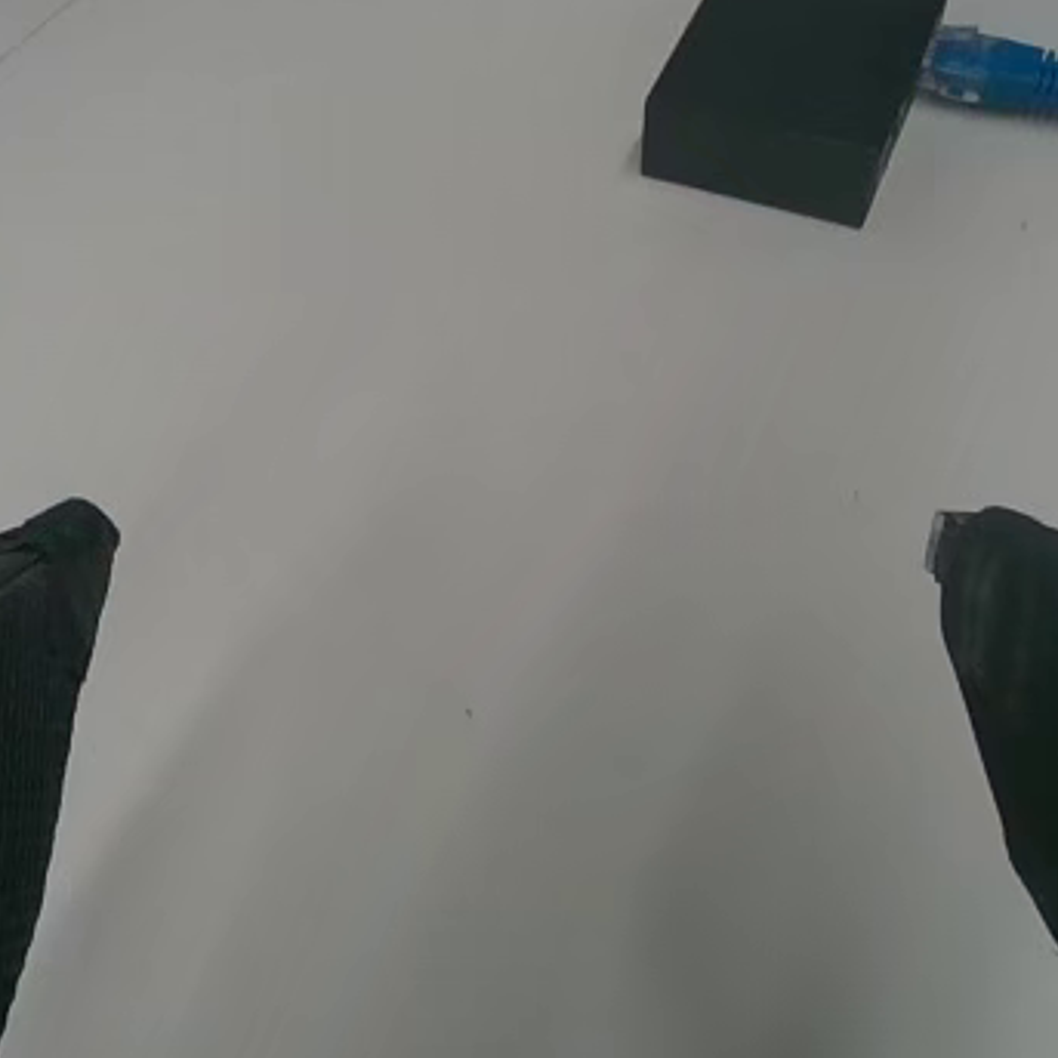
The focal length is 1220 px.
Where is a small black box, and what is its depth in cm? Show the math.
Position in the image: (781, 94)
Edges: (681, 47), (908, 103)
Apparent size = sqrt((908 - 681)**2 + (103 - 47)**2) = 234 px
True size ~ 4.3 cm
Distance = focal length * true size / apparent size = 1220 * 4.3 / 234 = 22.4 cm
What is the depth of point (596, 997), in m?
0.153
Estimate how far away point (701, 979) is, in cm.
14.9
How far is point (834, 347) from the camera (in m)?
0.213
